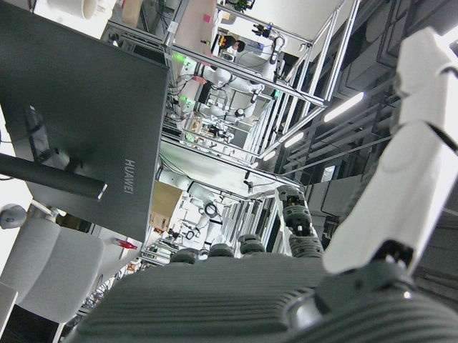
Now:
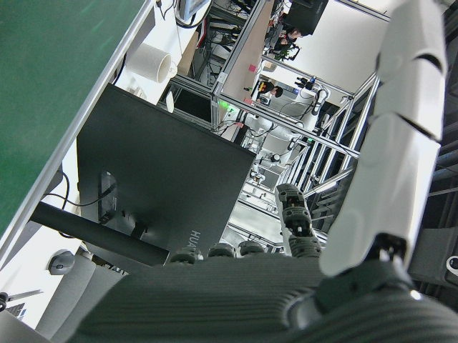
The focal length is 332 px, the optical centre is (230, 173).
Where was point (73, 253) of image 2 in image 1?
[24, 208]
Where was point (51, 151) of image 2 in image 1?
out of view
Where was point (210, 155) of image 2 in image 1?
[127, 73]
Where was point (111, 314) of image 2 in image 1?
on the gripper
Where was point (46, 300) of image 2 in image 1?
[3, 256]
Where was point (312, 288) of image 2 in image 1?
on the gripper
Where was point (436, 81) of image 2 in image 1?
moved
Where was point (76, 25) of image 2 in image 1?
out of view
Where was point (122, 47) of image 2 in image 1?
out of view
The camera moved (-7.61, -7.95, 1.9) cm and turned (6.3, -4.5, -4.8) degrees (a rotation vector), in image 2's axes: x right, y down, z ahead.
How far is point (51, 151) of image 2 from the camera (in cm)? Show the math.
In image 1: out of view, so can't triangulate
Estimated depth ≈ 23.2 cm
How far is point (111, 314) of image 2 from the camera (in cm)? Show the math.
In image 1: it moves with the camera, so can't triangulate
Estimated depth ≈ 8.4 cm
